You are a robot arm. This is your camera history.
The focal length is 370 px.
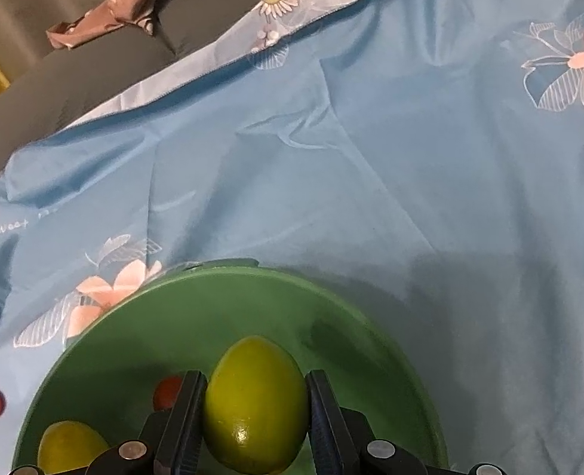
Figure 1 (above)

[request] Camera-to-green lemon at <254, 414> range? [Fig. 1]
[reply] About 89 mm
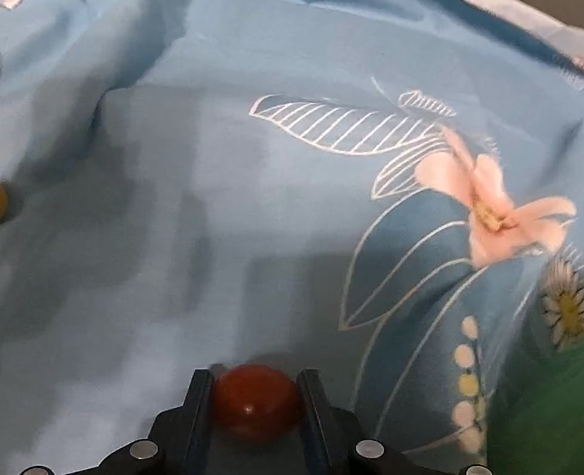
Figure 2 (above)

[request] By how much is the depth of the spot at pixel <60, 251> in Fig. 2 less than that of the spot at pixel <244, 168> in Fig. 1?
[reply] 194 mm
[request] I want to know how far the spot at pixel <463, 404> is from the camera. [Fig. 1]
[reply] About 166 mm
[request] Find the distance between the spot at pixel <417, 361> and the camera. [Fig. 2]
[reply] About 111 mm
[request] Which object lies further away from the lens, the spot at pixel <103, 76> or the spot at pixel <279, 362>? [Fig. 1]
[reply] The spot at pixel <103, 76>
